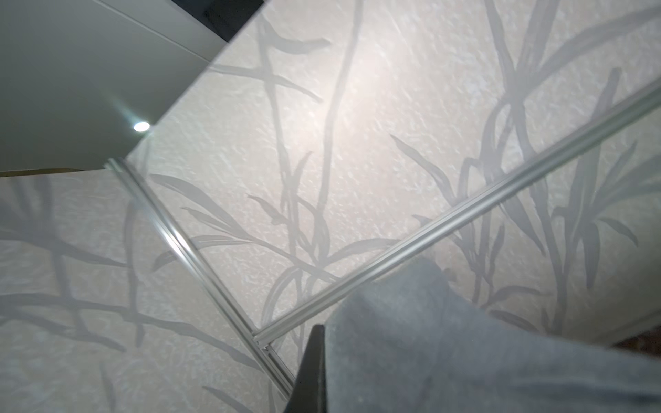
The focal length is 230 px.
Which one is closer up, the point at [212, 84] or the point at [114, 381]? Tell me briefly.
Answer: That would be the point at [114, 381].
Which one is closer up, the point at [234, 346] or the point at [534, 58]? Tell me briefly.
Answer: That would be the point at [534, 58].
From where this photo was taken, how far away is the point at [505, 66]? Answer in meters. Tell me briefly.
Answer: The depth is 0.440 m.
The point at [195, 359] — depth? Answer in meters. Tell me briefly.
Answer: Around 0.499 m.
